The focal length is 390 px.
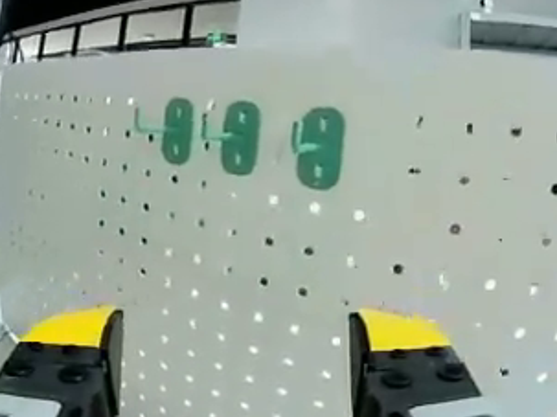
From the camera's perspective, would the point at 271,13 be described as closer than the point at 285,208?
No

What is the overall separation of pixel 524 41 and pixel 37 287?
8.503 ft

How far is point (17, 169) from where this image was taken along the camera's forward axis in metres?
0.369

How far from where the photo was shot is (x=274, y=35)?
2670 mm

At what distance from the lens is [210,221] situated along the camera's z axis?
25.1 centimetres

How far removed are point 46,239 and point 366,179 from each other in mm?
322

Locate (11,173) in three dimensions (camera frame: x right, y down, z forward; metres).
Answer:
(-0.308, -0.028, 0.377)

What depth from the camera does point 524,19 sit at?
1644mm

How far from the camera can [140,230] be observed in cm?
28.1

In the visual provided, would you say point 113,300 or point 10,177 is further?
point 10,177

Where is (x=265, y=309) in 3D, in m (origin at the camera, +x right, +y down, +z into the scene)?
(-0.007, 0.064, 0.241)

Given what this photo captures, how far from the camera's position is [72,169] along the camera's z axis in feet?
1.031

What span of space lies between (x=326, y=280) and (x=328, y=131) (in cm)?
8.4

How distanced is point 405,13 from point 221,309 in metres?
2.700

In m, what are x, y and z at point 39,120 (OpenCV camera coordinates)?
(-0.244, -0.082, 0.337)

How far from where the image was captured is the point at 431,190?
18.9 cm

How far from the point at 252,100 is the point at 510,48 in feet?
8.390

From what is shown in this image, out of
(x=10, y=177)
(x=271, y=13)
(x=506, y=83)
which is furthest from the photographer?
(x=271, y=13)

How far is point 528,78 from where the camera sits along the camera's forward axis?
158 millimetres

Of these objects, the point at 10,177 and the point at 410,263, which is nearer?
the point at 410,263

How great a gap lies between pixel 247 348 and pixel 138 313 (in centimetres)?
10.0

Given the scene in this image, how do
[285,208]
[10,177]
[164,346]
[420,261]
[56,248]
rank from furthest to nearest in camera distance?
[10,177], [56,248], [164,346], [285,208], [420,261]

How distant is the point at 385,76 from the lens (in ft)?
0.626
